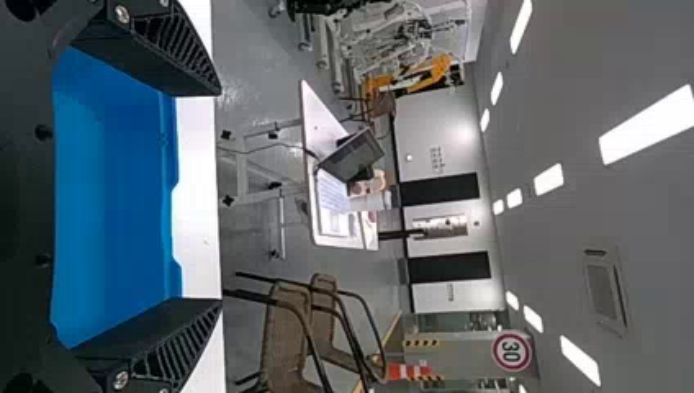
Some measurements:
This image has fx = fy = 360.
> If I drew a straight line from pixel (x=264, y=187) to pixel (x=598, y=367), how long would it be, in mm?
4369 mm.
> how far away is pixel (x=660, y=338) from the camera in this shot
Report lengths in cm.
289.6 cm.
